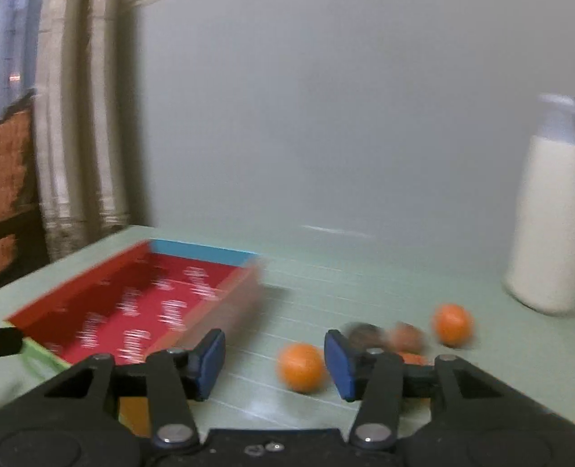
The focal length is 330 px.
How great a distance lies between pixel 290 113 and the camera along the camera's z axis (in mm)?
536

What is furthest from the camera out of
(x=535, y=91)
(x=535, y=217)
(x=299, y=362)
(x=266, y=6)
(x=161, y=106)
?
(x=161, y=106)

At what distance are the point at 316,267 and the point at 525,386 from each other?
0.317m

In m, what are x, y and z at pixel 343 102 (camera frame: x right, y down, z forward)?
(0.088, -0.206, 0.495)

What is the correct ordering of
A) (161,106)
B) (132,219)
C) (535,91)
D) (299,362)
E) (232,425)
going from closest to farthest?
(232,425), (299,362), (535,91), (161,106), (132,219)

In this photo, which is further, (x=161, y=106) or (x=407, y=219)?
(x=161, y=106)

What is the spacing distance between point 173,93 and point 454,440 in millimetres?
710

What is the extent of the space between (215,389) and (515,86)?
537mm

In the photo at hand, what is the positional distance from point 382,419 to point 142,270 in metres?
0.407

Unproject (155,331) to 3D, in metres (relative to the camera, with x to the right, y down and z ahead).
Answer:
(-0.137, 0.100, 0.317)

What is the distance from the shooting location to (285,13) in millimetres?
484

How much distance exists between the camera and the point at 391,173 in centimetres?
49.6

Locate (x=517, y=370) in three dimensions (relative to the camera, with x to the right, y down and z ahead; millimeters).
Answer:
(218, 123, 242)

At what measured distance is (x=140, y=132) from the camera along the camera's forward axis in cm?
68.6

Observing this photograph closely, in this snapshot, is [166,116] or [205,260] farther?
[166,116]

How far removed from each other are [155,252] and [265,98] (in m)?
0.318

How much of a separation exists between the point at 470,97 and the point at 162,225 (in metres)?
0.663

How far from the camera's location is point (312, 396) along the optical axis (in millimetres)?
242

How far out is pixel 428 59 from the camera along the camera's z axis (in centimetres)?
41.9

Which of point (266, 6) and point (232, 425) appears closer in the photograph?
point (232, 425)

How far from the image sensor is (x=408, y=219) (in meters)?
0.503

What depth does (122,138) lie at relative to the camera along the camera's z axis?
709 millimetres

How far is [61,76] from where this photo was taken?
21.44 inches
